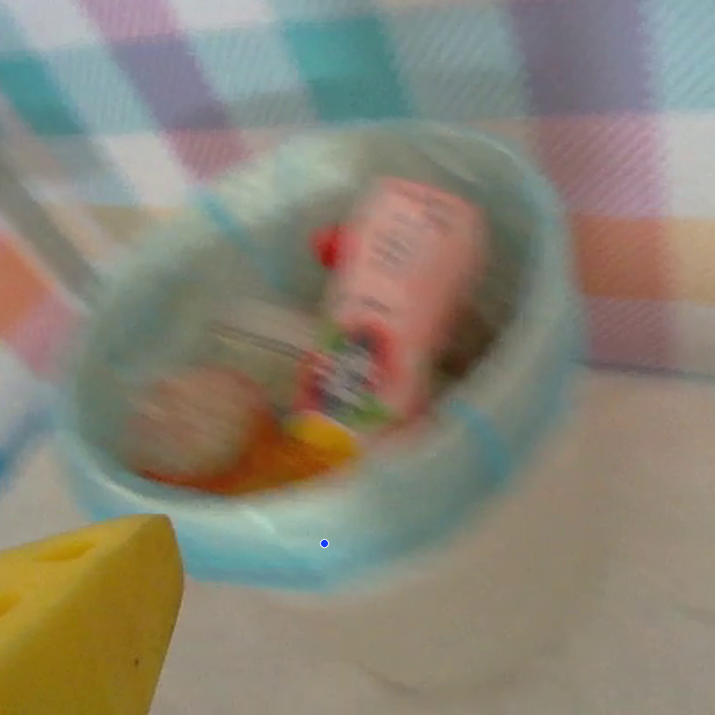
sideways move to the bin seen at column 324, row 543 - 2.1 inches left
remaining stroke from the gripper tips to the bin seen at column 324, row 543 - 5.2 inches
